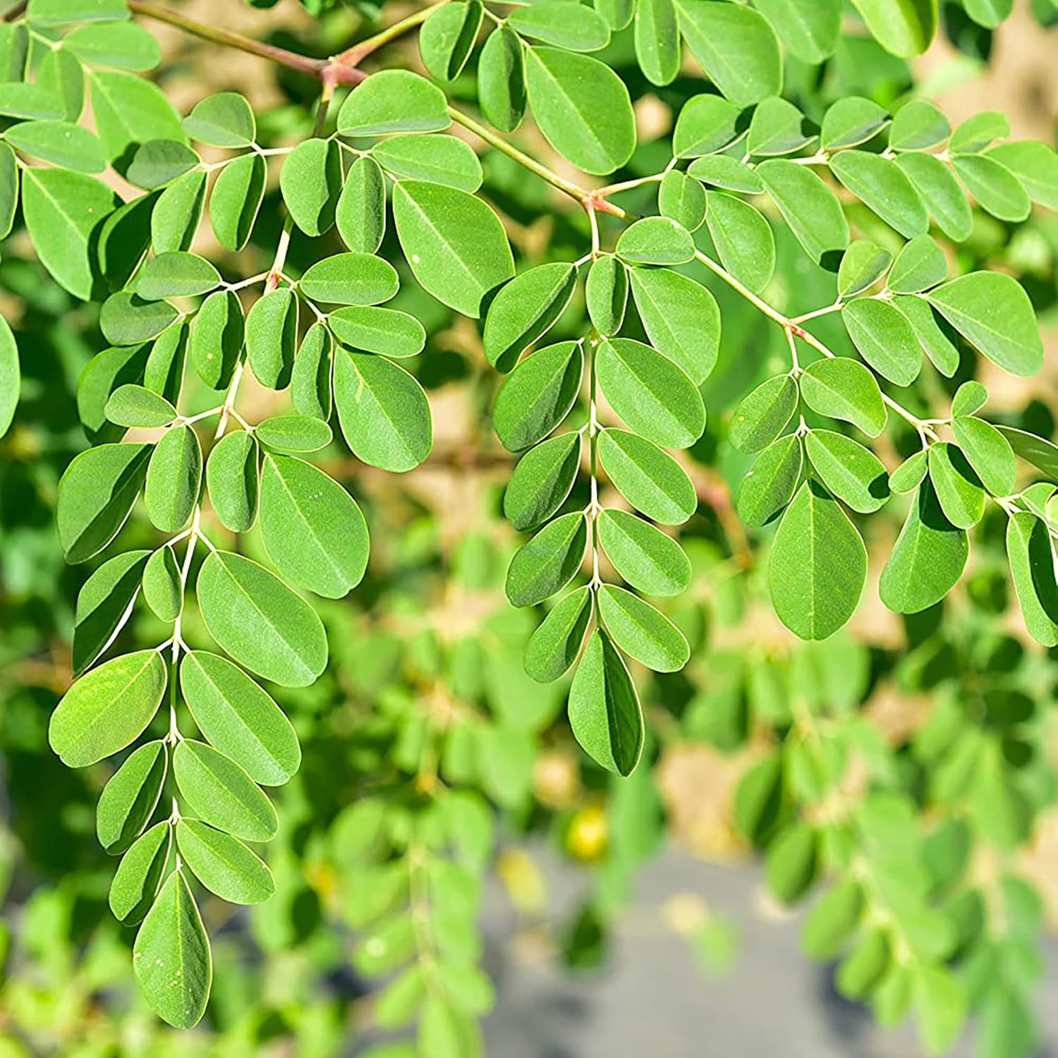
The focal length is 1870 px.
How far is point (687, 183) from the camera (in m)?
0.258
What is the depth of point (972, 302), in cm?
26.0
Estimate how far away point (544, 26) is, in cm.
26.3
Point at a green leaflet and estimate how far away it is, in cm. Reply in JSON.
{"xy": [173, 956], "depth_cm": 23.3}
